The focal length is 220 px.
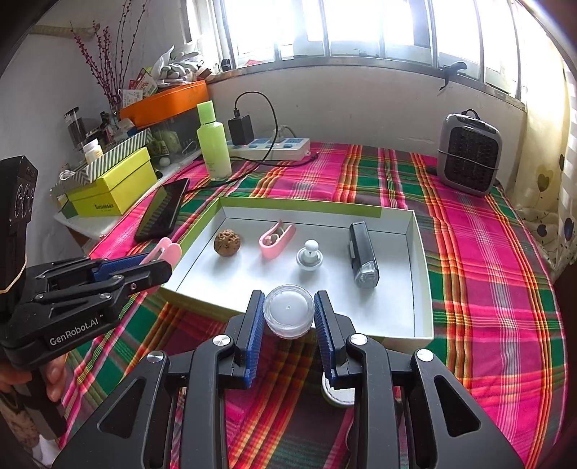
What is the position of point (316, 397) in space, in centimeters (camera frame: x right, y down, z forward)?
(2.2, 11.2, 13.1)

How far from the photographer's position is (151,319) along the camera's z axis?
0.633 feet

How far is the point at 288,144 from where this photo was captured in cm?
42.2

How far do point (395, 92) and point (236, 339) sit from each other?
591 millimetres

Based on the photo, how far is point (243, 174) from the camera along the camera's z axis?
0.407 m

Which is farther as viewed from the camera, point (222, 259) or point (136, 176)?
point (136, 176)

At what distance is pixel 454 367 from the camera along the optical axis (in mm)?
121

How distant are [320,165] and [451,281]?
30.1cm

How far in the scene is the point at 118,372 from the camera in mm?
146

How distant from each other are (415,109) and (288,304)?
56.6 cm

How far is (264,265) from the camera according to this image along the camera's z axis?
0.753 ft

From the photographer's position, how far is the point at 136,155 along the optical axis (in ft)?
1.276

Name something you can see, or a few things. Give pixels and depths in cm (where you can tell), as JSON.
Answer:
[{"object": "black bike light", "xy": [363, 254], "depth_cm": 19.0}, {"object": "walnut", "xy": [227, 242], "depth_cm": 23.2}, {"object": "small clear round jar", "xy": [289, 316]}]

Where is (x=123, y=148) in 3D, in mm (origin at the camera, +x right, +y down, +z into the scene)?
(-368, -210, 368)

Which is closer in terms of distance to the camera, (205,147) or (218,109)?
(205,147)

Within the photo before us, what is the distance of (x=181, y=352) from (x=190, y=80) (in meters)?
0.621

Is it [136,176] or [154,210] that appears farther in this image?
[136,176]

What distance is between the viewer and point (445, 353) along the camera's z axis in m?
0.131
